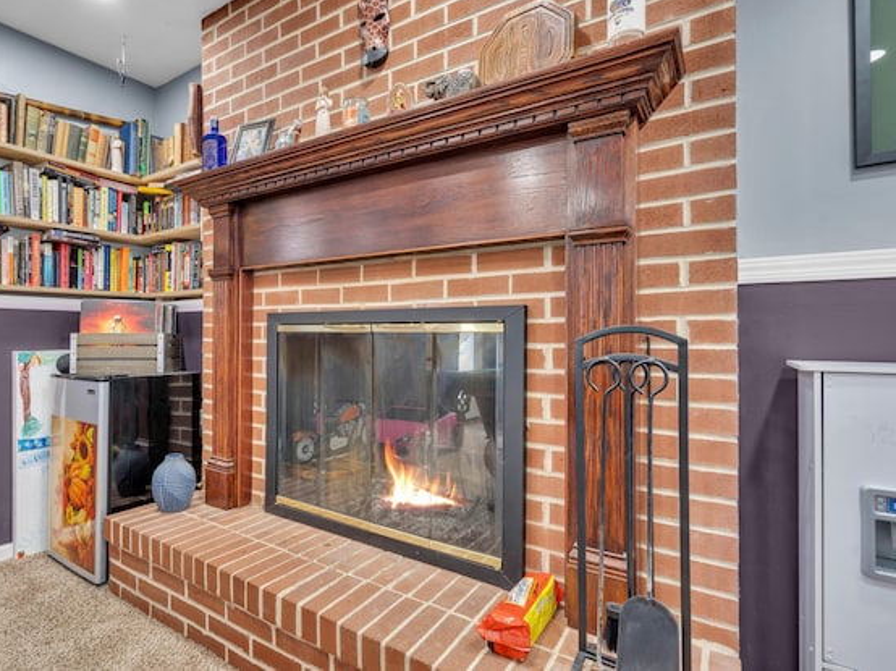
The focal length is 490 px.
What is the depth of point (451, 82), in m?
1.42
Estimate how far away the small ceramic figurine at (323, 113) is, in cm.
179.9
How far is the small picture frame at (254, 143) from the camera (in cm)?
203.6
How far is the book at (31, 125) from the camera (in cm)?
246.8
